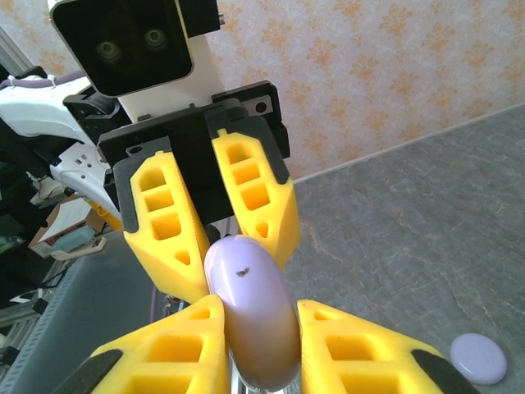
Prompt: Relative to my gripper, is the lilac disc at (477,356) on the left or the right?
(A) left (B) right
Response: B

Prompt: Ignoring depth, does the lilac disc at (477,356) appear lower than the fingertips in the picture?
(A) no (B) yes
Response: B

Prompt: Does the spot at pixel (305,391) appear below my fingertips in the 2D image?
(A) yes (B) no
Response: A

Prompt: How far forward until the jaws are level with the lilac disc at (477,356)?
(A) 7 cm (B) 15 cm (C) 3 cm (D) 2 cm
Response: B

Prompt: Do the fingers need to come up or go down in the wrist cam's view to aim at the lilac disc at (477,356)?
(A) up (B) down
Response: B

